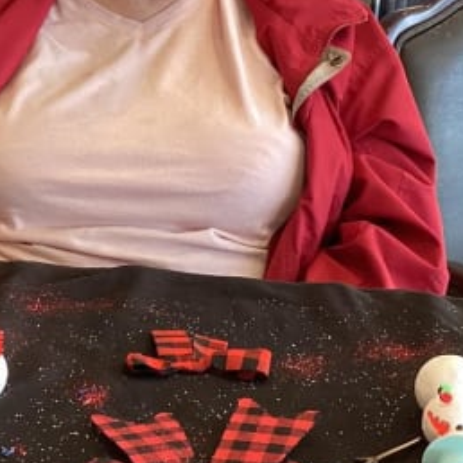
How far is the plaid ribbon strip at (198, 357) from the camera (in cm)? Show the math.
Opposite edges: (127, 354), (272, 361)
True size ≈ 11.5 cm
Size in pixels = sqrt((272 - 127)^2 + (361 - 354)^2) = 145 px
Focal length ≈ 1120 px
Distance = focal length * true size / size in pixels = 1120 * 11.5 / 145 = 88.8 cm
